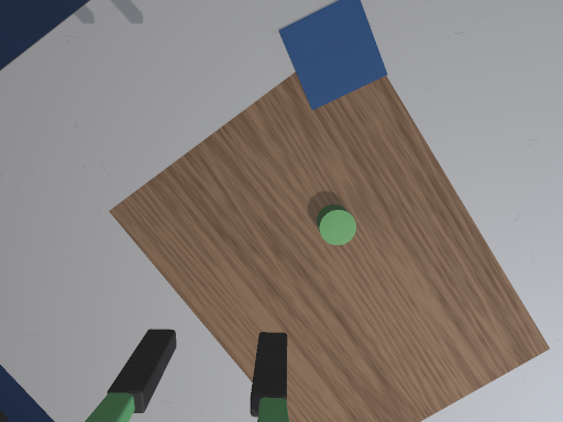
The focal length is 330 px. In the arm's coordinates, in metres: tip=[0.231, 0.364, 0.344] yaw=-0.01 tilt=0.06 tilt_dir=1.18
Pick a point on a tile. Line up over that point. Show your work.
Tile: pixel (333, 52)
Spot straight below the gripper: (262, 196)
Offset right in the picture: about 0.076 m
Offset up in the picture: about 0.159 m
Picture right, in the arm's axes = (cos(yaw), sin(yaw)) = (cos(-0.01), sin(-0.01)) = (1.000, -0.010)
Picture up, in the arm's axes = (-sin(yaw), cos(yaw)) = (0.010, 1.000)
Move = offset right * picture right + offset up * picture up = 0.076 * (1.000, -0.010) + 0.159 * (0.010, 1.000) = (0.078, 0.158) m
Target = tip + move = (0.231, 0.364) + (0.078, 0.158) = (0.309, 0.522) m
Distance to move = sqrt(0.078^2 + 0.158^2) = 0.176 m
Lined up before the move (within 0.02 m)? 0.176 >= 0.02, so no
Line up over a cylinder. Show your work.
Cylinder: pixel (335, 224)
Spot straight below the gripper: (262, 196)
Offset right in the picture: about 0.083 m
Offset up in the picture: about -0.025 m
Picture right, in the arm's axes = (cos(yaw), sin(yaw)) = (cos(-0.01), sin(-0.01)) = (1.000, -0.010)
Picture up, in the arm's axes = (-sin(yaw), cos(yaw)) = (0.010, 1.000)
Move = offset right * picture right + offset up * picture up = 0.083 * (1.000, -0.010) + (-0.025) * (0.010, 1.000) = (0.083, -0.026) m
Target = tip + move = (0.231, 0.364) + (0.083, -0.026) = (0.314, 0.338) m
Distance to move = sqrt(0.083^2 + (-0.026)^2) = 0.087 m
Lined up before the move (within 0.02 m)? 0.087 >= 0.02, so no
